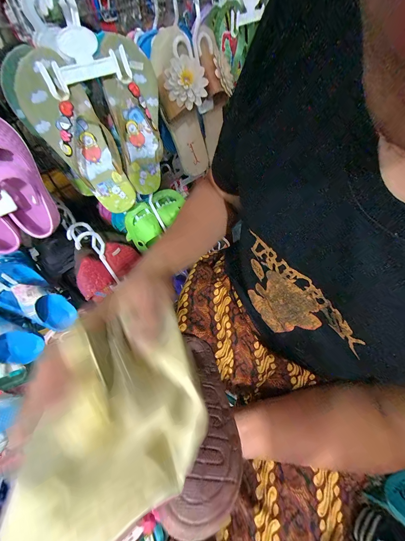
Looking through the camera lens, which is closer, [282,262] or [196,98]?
[282,262]

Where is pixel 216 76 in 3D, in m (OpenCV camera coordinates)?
(0.025, -0.347, 0.383)

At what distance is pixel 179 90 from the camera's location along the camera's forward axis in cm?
35.4

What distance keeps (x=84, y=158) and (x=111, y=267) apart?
212mm

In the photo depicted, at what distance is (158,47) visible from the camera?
36.1cm

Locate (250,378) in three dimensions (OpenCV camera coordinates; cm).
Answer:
(8.0, 17.9, 35.5)

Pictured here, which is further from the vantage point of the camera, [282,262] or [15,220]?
[15,220]

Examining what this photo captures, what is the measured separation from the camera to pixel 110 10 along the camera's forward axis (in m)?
0.371

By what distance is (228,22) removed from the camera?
43.2 centimetres

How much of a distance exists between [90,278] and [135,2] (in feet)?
1.652

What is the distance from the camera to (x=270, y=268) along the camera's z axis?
247mm

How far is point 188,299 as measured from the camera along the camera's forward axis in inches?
15.70

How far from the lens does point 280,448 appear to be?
0.931ft

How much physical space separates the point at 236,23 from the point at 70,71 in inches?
15.16

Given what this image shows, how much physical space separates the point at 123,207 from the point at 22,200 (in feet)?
0.453

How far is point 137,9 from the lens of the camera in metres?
0.390

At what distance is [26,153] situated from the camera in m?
0.271

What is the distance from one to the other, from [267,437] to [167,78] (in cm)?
55.8

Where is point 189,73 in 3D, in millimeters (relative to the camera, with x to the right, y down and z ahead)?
(-22, -324, 353)

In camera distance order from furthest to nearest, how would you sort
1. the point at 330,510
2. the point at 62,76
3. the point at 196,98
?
the point at 196,98
the point at 330,510
the point at 62,76

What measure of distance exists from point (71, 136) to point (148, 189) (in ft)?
0.475

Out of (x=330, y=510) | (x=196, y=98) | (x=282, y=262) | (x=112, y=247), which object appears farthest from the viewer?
(x=112, y=247)

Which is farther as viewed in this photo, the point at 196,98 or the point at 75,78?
the point at 196,98
